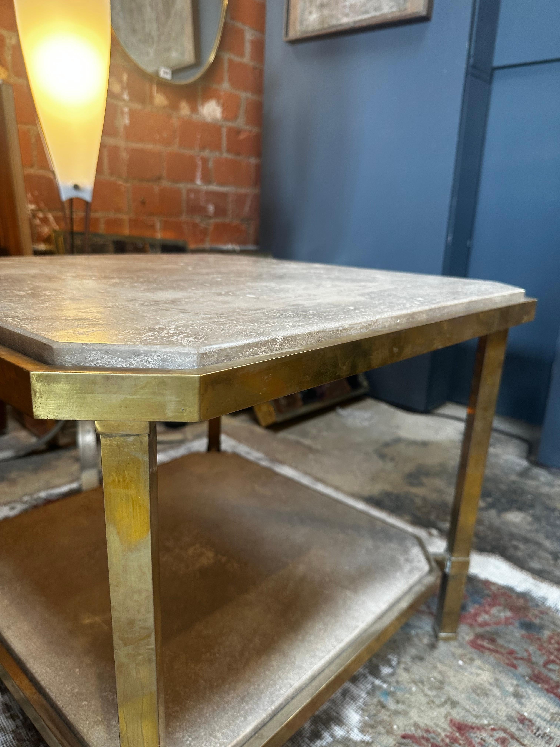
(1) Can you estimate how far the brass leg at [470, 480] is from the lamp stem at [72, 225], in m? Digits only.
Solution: 0.857
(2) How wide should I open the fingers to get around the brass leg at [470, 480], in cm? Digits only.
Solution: 2.9
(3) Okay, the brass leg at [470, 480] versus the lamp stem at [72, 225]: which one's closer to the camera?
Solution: brass leg
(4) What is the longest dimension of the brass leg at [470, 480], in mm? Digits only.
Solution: 393
